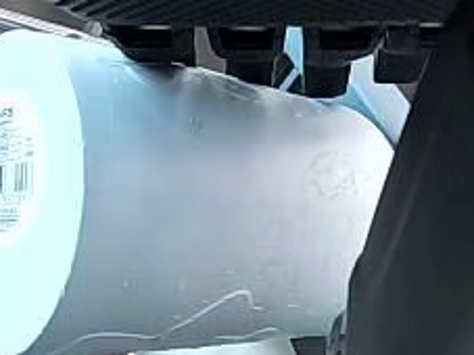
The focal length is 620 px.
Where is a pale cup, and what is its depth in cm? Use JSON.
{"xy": [132, 203], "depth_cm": 10.2}
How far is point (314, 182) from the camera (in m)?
0.128
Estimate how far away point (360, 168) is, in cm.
13.6
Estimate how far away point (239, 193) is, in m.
0.117
